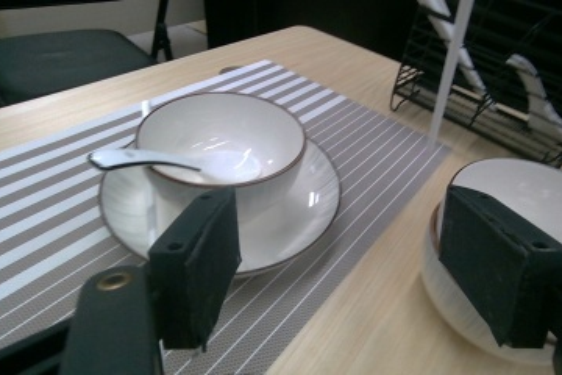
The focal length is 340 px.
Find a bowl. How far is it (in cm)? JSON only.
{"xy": [230, 130], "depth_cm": 28.4}
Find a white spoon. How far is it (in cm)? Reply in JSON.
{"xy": [225, 167], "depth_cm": 25.7}
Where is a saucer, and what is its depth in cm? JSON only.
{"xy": [281, 232], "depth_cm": 26.4}
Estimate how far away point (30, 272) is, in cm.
22.1
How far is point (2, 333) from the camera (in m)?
0.19
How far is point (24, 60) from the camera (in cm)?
84.7
